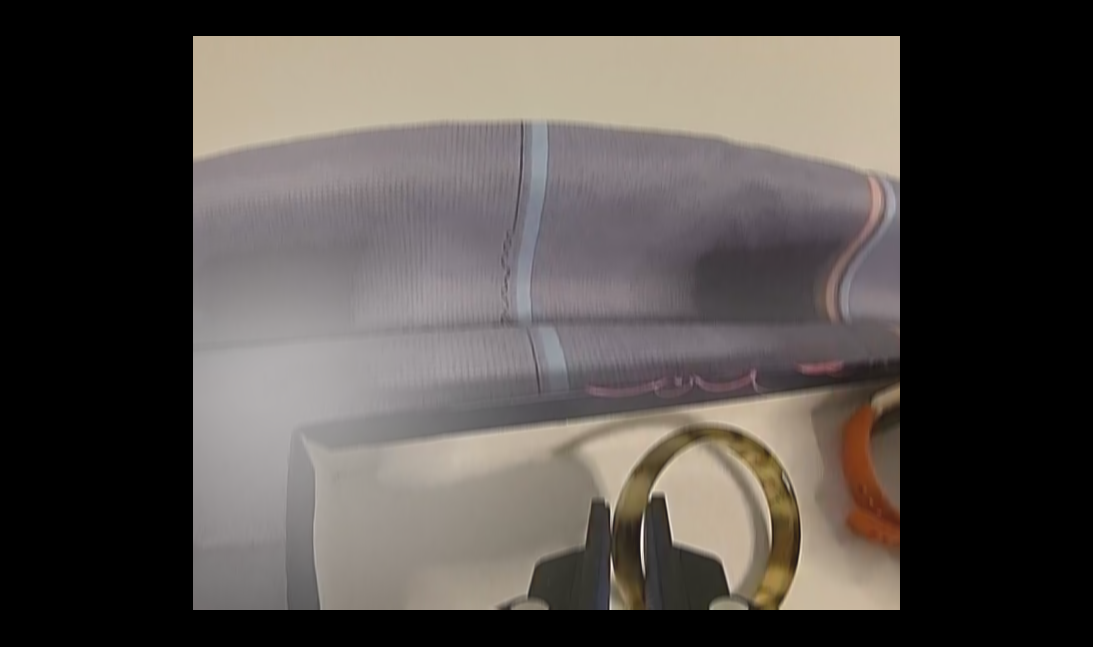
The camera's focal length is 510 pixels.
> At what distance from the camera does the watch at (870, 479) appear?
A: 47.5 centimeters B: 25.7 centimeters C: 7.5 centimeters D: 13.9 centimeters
D
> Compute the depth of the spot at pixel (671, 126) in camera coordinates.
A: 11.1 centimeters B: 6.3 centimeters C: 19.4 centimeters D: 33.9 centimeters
C
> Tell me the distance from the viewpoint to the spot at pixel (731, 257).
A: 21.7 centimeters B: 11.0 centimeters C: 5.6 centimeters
A
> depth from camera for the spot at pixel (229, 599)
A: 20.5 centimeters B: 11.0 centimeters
B
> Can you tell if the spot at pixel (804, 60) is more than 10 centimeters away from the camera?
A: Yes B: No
A
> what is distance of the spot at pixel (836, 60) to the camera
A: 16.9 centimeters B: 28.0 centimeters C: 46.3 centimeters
A
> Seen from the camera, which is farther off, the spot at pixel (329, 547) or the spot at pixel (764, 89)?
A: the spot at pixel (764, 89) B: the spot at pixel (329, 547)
A
